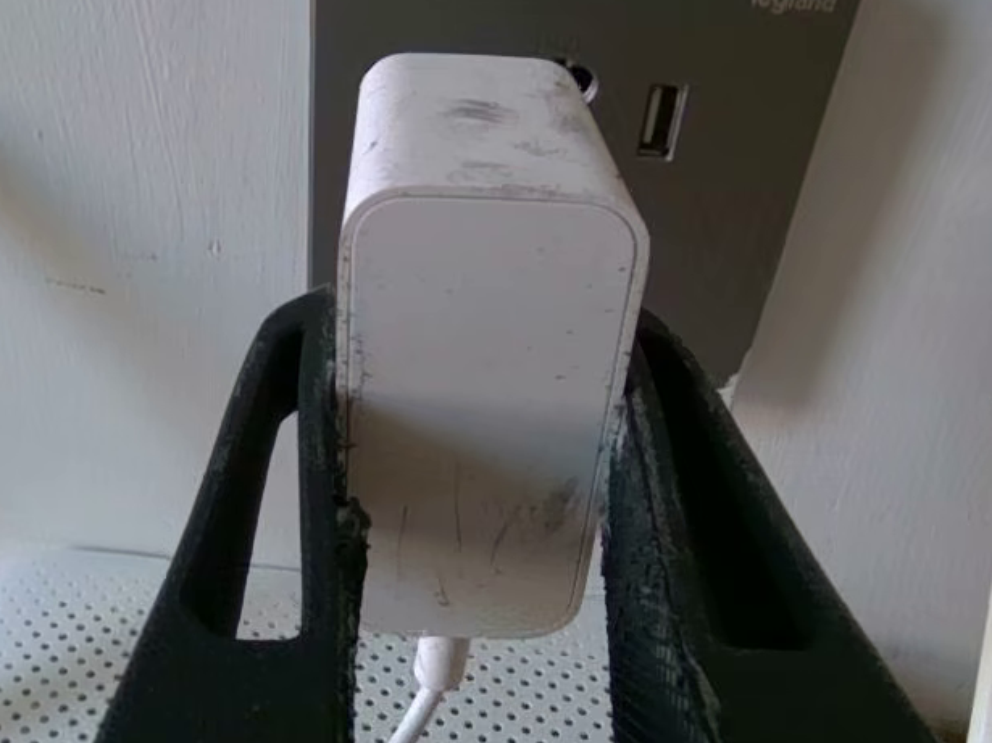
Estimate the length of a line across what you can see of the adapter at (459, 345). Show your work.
Actual size ≈ 2.9 cm
Endpoints: (339, 338), (626, 355)
Apparent size = √((626 - 339)² + (355 - 338)²) = 288 px
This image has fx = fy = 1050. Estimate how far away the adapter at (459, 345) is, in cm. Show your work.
Depth = focal length × actual size / apparent size = 1050 × 2.9 / 288 = 10.6 cm
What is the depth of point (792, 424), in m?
0.21
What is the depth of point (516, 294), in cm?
10.1
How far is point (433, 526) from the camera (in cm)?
11.8
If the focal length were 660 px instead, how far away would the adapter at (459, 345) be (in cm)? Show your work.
Depth = focal length × actual size / apparent size = 660 × 2.9 / 288 = 6.6 cm
